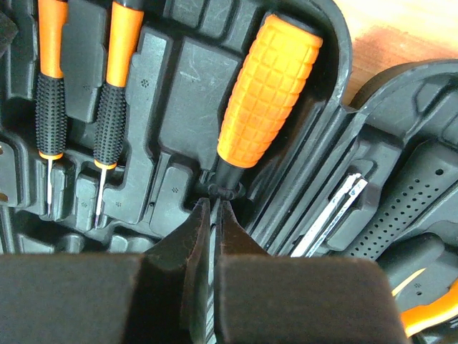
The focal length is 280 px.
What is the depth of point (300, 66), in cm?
9.6
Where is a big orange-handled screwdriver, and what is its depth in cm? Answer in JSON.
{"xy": [268, 89], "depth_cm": 10.1}
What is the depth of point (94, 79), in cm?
11.7
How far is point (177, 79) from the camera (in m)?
0.119
